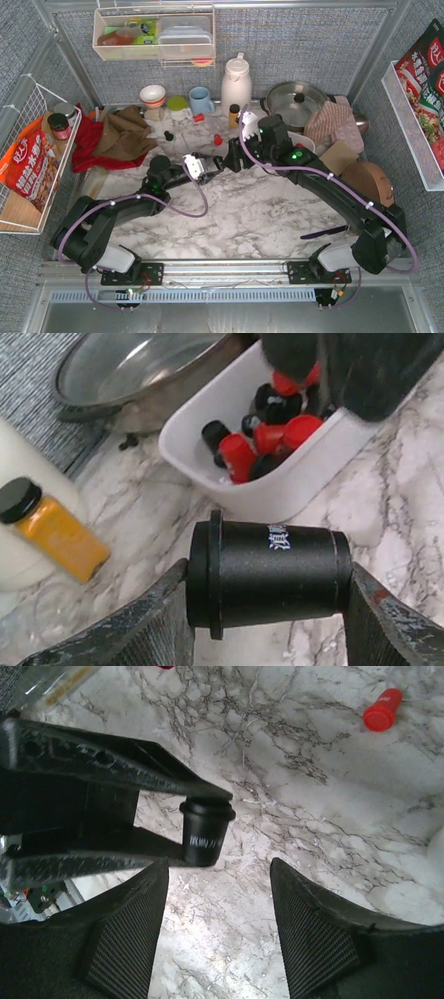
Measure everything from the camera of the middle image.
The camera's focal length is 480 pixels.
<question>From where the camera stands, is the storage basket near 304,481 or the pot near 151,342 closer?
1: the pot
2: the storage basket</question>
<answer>2</answer>
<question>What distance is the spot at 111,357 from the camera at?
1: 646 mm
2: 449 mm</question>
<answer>1</answer>
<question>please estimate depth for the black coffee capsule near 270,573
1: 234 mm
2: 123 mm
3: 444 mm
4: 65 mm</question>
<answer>2</answer>
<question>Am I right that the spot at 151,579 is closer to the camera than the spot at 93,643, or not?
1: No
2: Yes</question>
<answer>1</answer>
